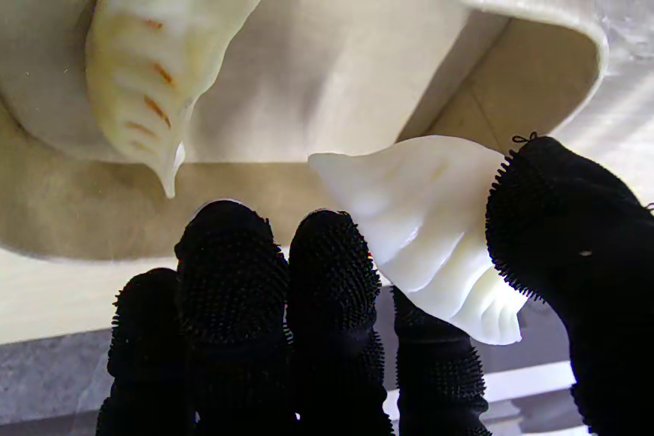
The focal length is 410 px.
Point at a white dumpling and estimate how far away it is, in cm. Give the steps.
Pixel: (156, 43)
Opposite edges: (86, 42), (202, 93)
Size in the image = sqrt((202 - 86)^2 + (93 - 42)^2) = 127 px
Actual size: about 3.0 cm
Depth = focal length * actual size / size in the image = 410 * 3.0 / 127 = 9.7 cm
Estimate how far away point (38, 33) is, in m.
0.10
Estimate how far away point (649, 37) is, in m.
0.17
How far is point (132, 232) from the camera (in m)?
0.14
